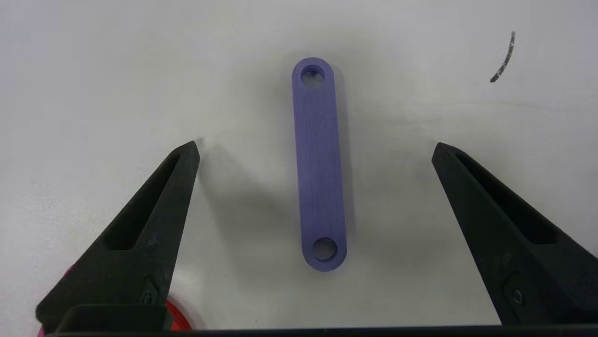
**How wide does the purple strip measure?**
About 0.02 m across.

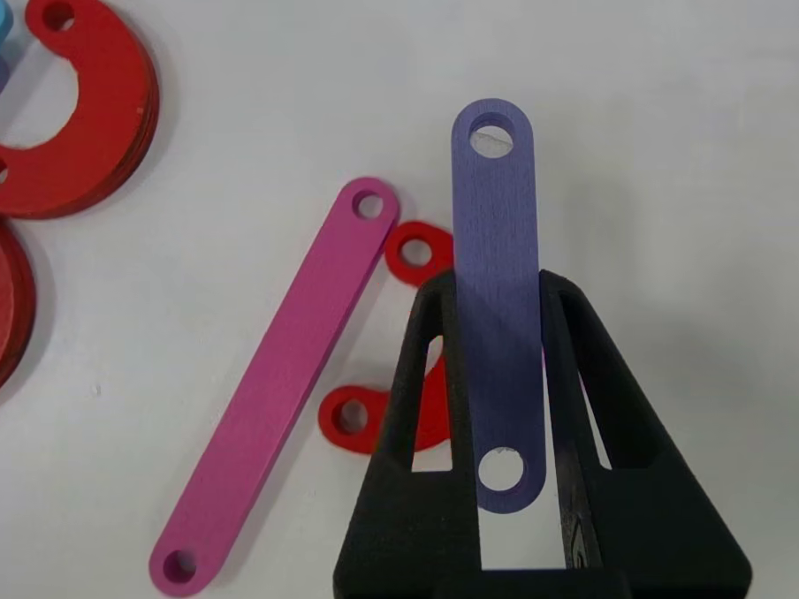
**How wide does the pink strip seen at 279,380 measure?**
About 0.02 m across.

